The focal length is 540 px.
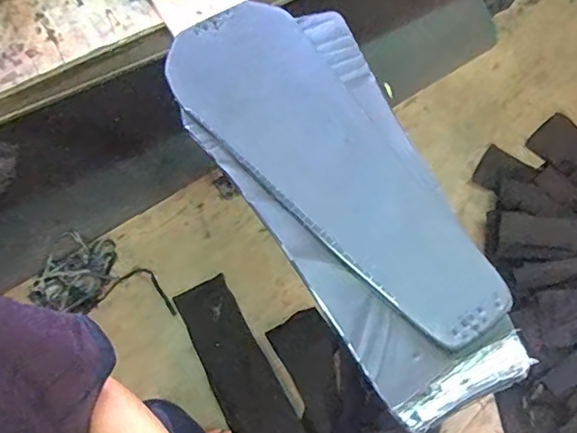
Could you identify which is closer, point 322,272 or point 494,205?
point 322,272

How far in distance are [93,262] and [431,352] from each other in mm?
1115

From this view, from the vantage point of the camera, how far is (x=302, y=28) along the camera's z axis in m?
0.768

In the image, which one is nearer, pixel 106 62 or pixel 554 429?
pixel 106 62

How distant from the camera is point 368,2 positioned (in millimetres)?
1565

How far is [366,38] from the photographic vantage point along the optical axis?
1.641 m

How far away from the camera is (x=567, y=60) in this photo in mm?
1838

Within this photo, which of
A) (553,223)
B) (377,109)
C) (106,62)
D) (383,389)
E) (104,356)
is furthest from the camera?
(553,223)

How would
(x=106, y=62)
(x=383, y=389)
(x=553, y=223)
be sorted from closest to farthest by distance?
(x=383, y=389) → (x=106, y=62) → (x=553, y=223)

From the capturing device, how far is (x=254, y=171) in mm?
702

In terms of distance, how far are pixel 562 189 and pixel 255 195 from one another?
50.01 inches

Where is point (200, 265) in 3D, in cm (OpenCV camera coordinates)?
(-25.2, 13.9, 153.1)

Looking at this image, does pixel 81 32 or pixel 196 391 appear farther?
pixel 196 391

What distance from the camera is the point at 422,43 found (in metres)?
1.694

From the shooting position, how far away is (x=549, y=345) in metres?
1.413

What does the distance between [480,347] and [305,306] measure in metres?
0.894

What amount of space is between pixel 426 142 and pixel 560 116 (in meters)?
0.445

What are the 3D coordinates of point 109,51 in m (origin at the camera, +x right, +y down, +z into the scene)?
(-0.269, -0.247, 0.804)

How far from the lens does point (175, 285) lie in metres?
1.512

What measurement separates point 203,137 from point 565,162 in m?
1.370

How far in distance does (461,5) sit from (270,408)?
1.296 metres

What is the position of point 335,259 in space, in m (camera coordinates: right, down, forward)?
(0.057, 0.053, 0.670)

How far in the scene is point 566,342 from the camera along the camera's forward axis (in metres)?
1.403
